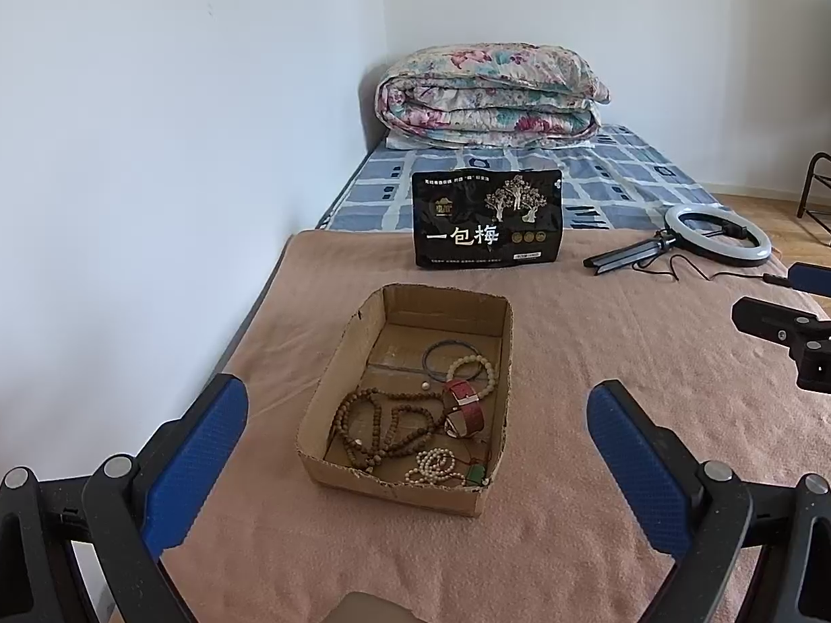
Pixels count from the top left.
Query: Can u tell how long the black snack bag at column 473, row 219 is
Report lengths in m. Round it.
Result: The physical length of the black snack bag at column 473, row 219 comes to roughly 0.23m.
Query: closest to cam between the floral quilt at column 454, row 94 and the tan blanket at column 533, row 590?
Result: Checking the floral quilt at column 454, row 94 against the tan blanket at column 533, row 590, the one with less depth is the tan blanket.
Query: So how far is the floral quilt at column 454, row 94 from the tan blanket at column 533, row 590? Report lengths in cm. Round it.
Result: distance from the floral quilt at column 454, row 94 to the tan blanket at column 533, row 590 is roughly 124cm
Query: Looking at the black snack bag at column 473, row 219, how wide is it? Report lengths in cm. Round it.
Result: The real width of the black snack bag at column 473, row 219 is roughly 15cm.
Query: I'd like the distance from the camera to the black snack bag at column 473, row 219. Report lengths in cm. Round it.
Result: The depth of the black snack bag at column 473, row 219 is 63cm.
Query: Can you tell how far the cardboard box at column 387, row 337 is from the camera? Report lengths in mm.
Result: The cardboard box at column 387, row 337 sits 521mm from the camera.
